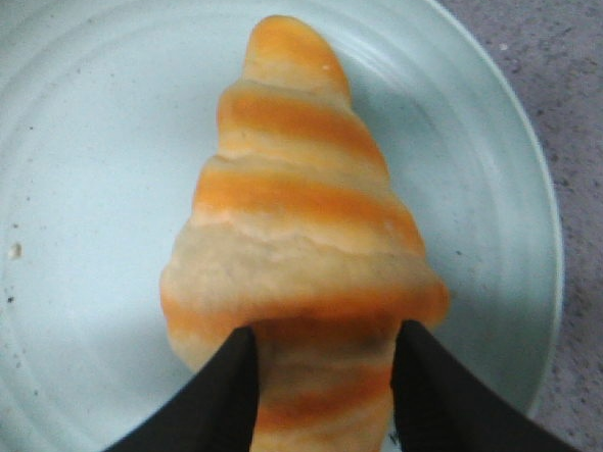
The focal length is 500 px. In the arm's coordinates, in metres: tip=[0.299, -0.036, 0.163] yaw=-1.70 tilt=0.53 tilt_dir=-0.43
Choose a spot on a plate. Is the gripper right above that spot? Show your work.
Plate: at (114, 79)
Going straight down, the gripper lands at: (330, 360)
Error right in the picture ≈ -0.062 m
Error up in the picture ≈ 0.089 m
Picture right, in the arm's axes = (cos(yaw), sin(yaw)) = (cos(-1.70), sin(-1.70)) = (-0.129, -0.992)
Picture up, in the arm's axes = (-sin(yaw), cos(yaw)) = (0.992, -0.129)
Move = error right × picture right + error up × picture up = -0.062 × (-0.129, -0.992) + 0.089 × (0.992, -0.129) = (0.096, 0.050) m
Goal = tip + move = (0.299, -0.036) + (0.096, 0.050) = (0.395, 0.014) m
Length of the move = √(0.096² + 0.050²) = 0.108 m
Lined up (within 0.02 m)? 0.108 ≥ 0.02, so no
